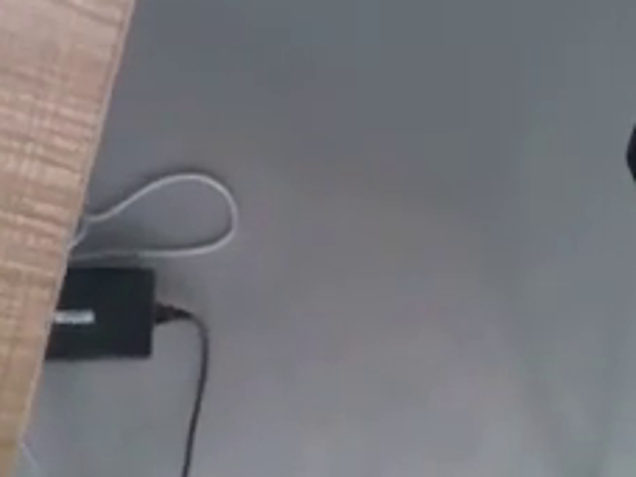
Prompt: what is distance of the spot at (500, 207) to the camera
Measure in feet. A rough figure will do. Number only.
Response: 4

Prompt: What's the depth of the spot at (623, 99) in this frame? Measure in feet. A rough figure will do. Number only.
Response: 5

Prompt: Give the depth of the spot at (464, 297) relative to the camera. Measure in feet. A rough figure will do. Number only.
Response: 4

Prompt: Is the spot at (99, 82) in excess of 2 ft from the lens?
Response: No

Prompt: For this image, is the spot at (288, 87) less than 2 ft away from the camera?
Response: No

Prompt: is the camera less than 8.2 ft away from the spot at (595, 386)
Response: Yes

Prompt: Report the depth value at the spot at (299, 12). Measure in feet. A rough figure will do. Number only.
Response: 4

Prompt: Distance between the spot at (288, 87) and the spot at (99, 82) please
Measure in feet. A rough figure will do. Number only.
Response: 3

